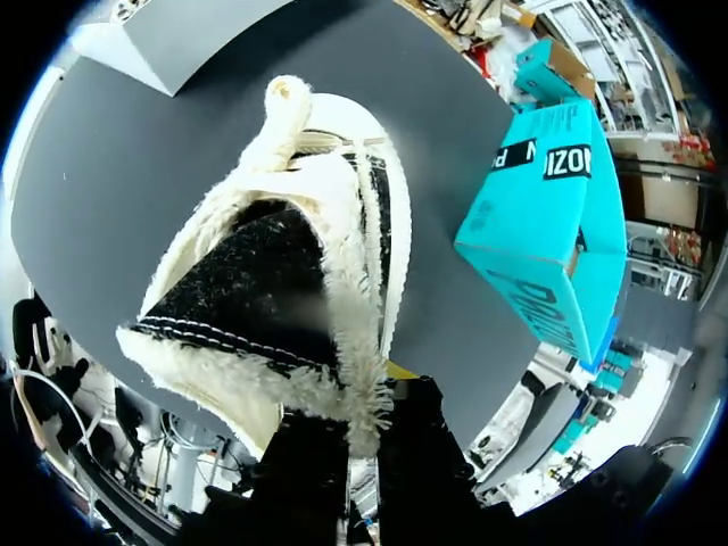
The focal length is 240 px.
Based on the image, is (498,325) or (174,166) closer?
(174,166)

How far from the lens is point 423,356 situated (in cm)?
31.2

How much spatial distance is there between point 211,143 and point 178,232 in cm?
9.4

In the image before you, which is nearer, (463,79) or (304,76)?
(304,76)

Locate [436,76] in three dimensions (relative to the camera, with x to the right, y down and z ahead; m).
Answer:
(0.097, -0.264, 0.239)

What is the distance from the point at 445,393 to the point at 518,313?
194 mm

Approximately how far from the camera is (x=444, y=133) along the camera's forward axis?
0.259 metres

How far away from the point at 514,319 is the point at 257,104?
0.503 meters

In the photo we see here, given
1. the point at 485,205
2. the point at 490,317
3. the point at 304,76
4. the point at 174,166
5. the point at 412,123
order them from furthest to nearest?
the point at 490,317
the point at 485,205
the point at 412,123
the point at 304,76
the point at 174,166

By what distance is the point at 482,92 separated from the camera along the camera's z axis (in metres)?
0.268

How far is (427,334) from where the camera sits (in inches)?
12.04

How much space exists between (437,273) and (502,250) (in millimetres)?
94

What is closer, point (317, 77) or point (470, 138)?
point (317, 77)

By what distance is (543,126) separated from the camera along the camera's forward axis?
0.221 meters

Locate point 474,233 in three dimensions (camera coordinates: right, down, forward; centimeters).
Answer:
(12.9, -4.3, 26.2)

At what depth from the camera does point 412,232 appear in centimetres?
26.9

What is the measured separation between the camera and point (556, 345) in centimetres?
35.7

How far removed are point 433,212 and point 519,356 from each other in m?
0.384

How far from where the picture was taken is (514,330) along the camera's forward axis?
38.5cm

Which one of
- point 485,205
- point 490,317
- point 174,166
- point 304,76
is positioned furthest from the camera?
point 490,317

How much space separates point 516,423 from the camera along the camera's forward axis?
0.830 m

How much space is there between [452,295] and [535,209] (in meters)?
0.158

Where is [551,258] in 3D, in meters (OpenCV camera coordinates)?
(0.158, -0.010, 0.160)
